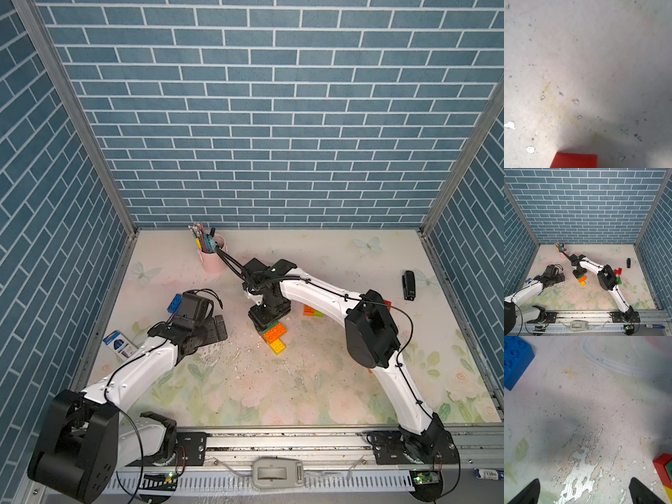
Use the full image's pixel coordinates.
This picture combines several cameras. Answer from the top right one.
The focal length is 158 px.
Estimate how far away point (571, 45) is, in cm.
9.8
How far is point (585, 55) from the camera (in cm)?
10.0
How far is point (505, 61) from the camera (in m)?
0.10
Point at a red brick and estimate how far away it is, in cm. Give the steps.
Location: (573, 165)
Edge pixels: (551, 164), (597, 166)
Size in pixels = sqrt((597 - 551)^2 + (166 - 164)^2) = 46 px
Actual size: about 3.2 cm
Distance from the camera = focal length * actual size / size in pixels = 158 * 3.2 / 46 = 11.0 cm
